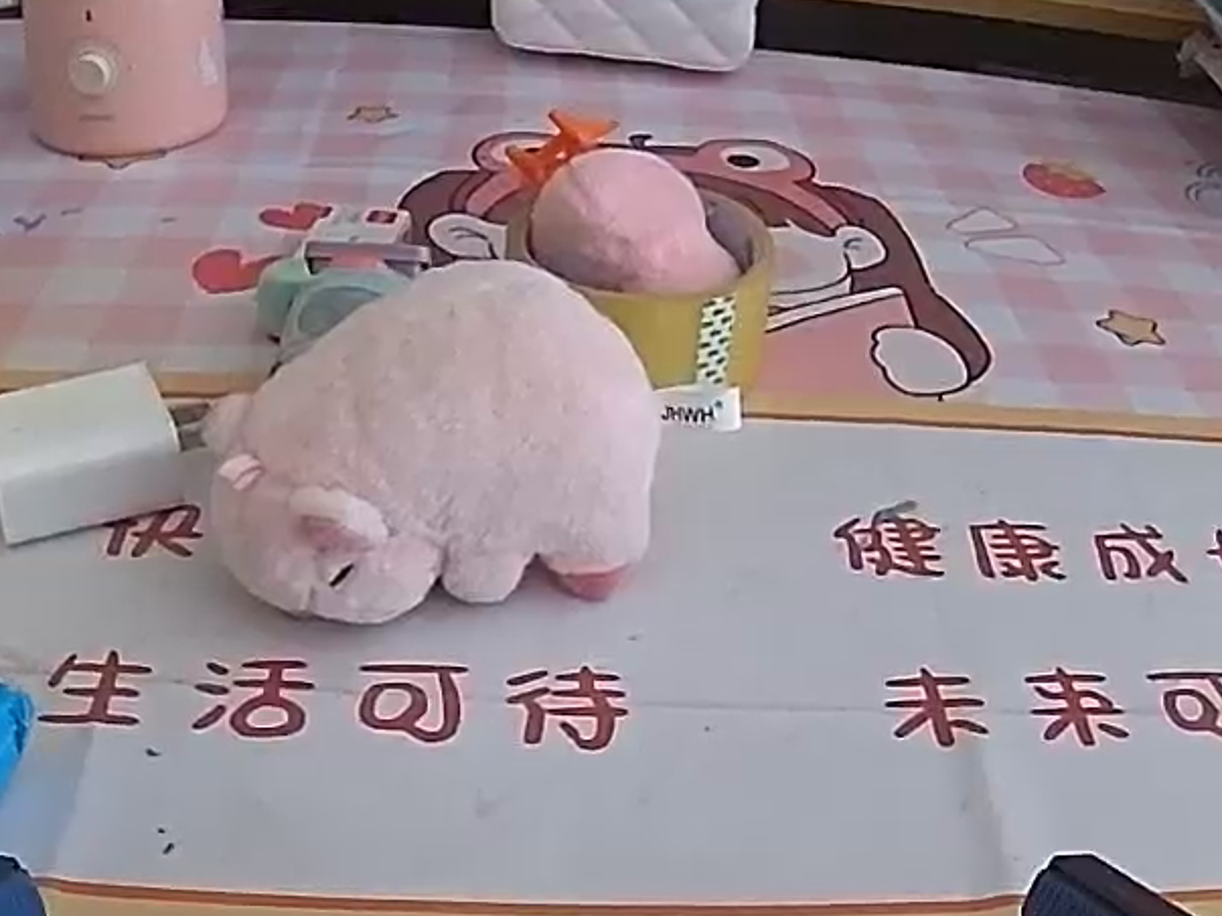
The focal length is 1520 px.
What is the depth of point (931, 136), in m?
0.655
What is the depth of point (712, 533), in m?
0.402
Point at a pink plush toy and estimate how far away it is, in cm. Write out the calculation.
Position in the image: (473, 430)
Opposite edges: (216, 467), (657, 414)
Span in the image = sqrt((657 - 216)^2 + (467 - 414)^2) = 444 px
Real span ≈ 10.2 cm
Depth = focal length * real span / span in the image = 1520 * 10.2 / 444 = 34.9 cm
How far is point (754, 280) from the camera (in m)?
0.438
